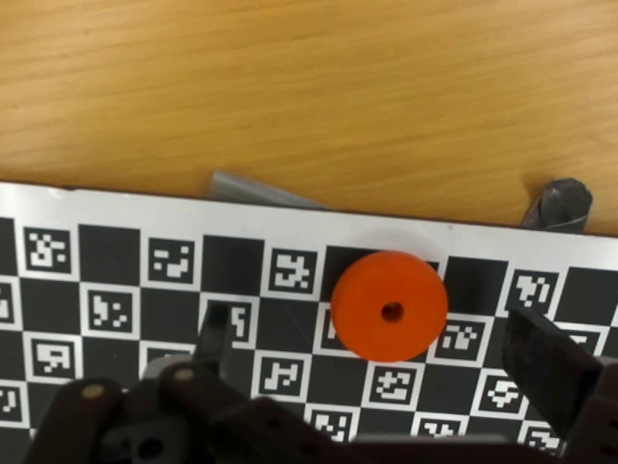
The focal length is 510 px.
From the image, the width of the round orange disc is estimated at 37 mm.
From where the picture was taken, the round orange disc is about 159 mm away.
